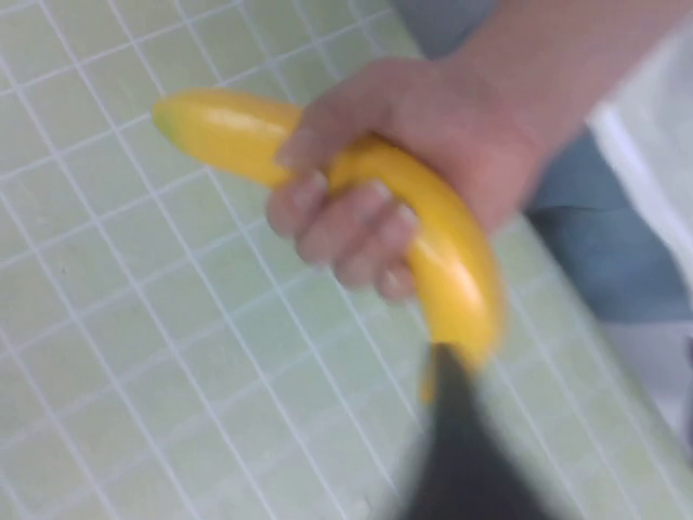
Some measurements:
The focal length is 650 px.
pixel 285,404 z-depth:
438 millimetres
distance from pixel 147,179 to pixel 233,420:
169 millimetres
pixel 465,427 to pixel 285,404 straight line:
363 millimetres
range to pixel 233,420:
427 millimetres
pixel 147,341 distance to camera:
420 millimetres
